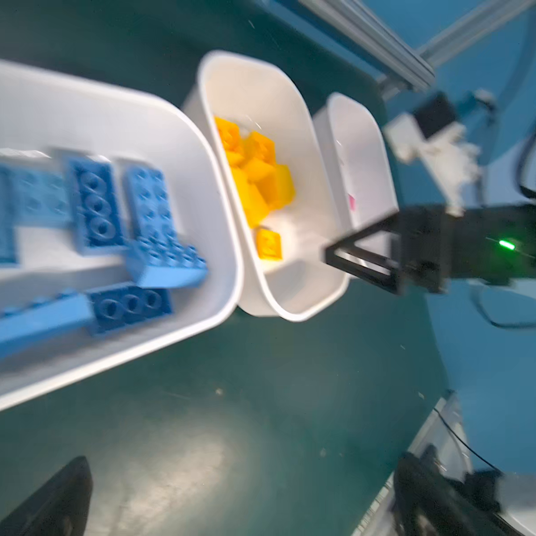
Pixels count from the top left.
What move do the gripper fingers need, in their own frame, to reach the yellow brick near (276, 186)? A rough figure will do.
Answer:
4 centimetres to the right, 3 centimetres up and 29 centimetres forward.
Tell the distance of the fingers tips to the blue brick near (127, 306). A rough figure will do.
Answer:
Close to 17 centimetres.
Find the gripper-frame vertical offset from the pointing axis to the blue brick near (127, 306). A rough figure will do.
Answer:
The gripper should go 3 centimetres down.
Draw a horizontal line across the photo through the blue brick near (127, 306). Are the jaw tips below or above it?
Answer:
The jaw tips appear below the blue brick near (127, 306) in the photo.
